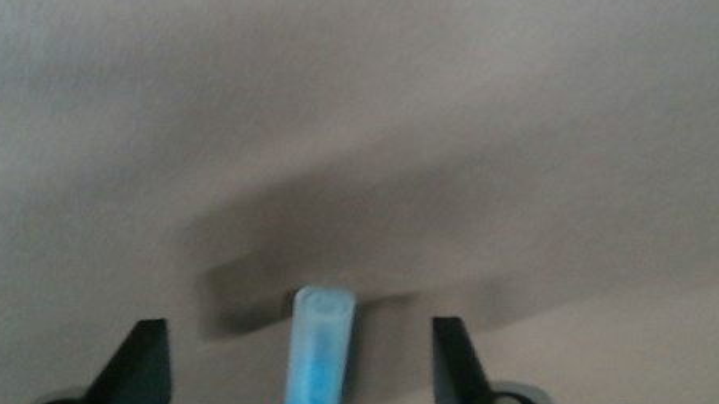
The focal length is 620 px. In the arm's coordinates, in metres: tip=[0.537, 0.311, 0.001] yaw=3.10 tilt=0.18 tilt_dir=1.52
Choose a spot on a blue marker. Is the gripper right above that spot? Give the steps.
Blue marker: at (321, 331)
Where the gripper would land: (300, 337)
Offset right in the picture ≈ 0.006 m
Offset up in the picture ≈ 0.001 m
Picture right, in the arm's axes = (cos(yaw), sin(yaw)) = (cos(3.10), sin(3.10)) = (-0.999, 0.042)
Picture up, in the arm's axes = (-sin(yaw), cos(yaw)) = (-0.042, -0.999)
Move = offset right · picture right + offset up · picture up = 0.006 · (-0.999, 0.042) + 0.001 · (-0.042, -0.999) = (-0.006, -0.001) m
Goal = tip + move = (0.537, 0.311) + (-0.006, -0.001) = (0.531, 0.310) m
Length of the move = √((-0.006)² + (-0.001)²) = 0.006 m
Lined up (within 0.02 m)? 0.006 < 0.02, so yes
